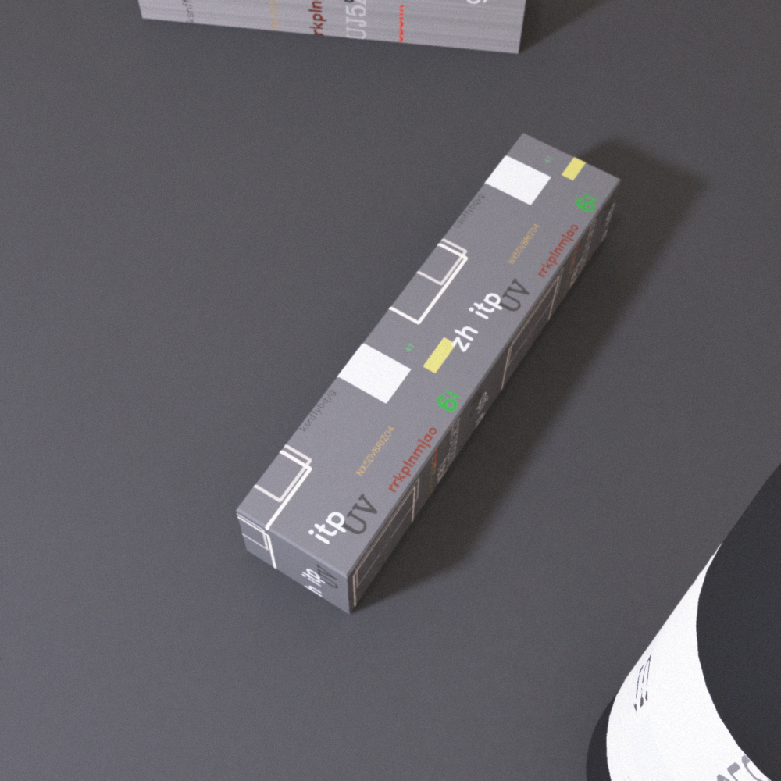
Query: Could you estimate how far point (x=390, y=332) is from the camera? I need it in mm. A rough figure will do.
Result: 417 mm.
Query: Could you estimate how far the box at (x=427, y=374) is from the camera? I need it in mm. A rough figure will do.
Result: 408 mm.
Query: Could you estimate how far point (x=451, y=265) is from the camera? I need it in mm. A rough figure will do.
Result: 431 mm.
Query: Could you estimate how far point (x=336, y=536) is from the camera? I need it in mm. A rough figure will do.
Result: 378 mm.
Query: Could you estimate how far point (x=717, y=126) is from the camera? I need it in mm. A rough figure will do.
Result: 516 mm.
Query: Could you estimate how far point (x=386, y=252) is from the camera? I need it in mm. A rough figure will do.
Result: 480 mm.
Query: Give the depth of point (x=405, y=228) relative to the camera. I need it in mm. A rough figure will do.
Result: 487 mm.
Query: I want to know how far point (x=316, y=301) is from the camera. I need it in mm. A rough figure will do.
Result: 468 mm.
